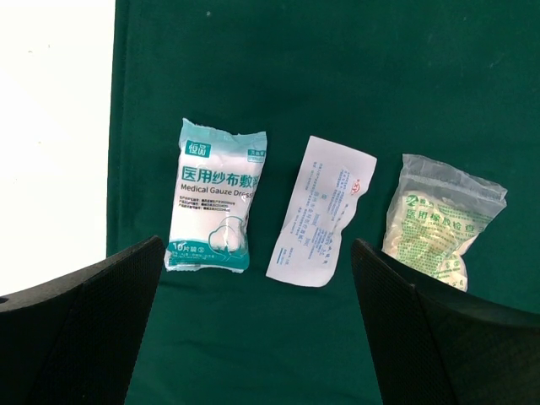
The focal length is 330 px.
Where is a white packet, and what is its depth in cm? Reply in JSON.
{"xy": [336, 172], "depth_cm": 23.9}
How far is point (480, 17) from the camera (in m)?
0.229
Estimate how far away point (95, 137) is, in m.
0.218
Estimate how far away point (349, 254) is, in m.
0.269
